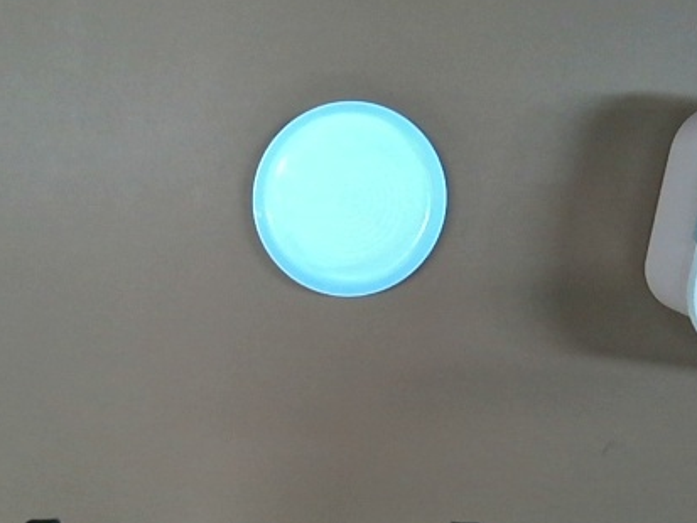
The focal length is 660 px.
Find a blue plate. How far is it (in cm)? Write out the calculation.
Location: (348, 188)
Opposite edges: (350, 102), (350, 296)
Size in the image = 296 - 102 = 194 px
Real size ≈ 18.5 cm
Distance from the camera = focal length * real size / size in the image = 660 * 18.5 / 194 = 62.9 cm
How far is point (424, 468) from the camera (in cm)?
69.4
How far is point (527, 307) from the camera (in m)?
0.658
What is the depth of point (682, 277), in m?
0.544
